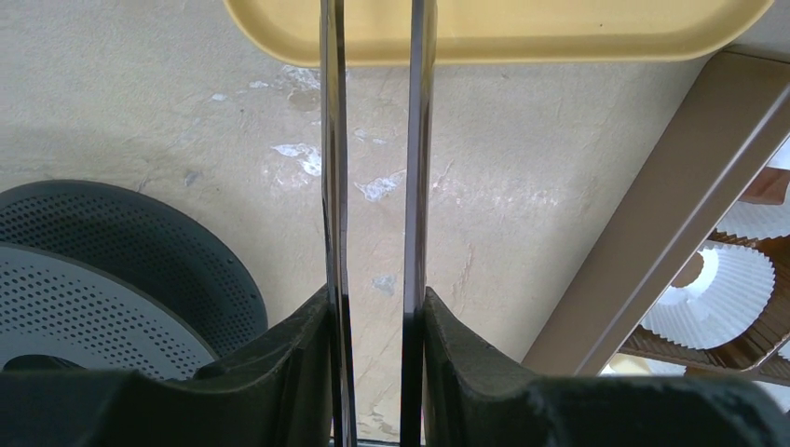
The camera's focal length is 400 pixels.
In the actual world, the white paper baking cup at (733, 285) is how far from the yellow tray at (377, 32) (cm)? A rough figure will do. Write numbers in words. twenty-six centimetres
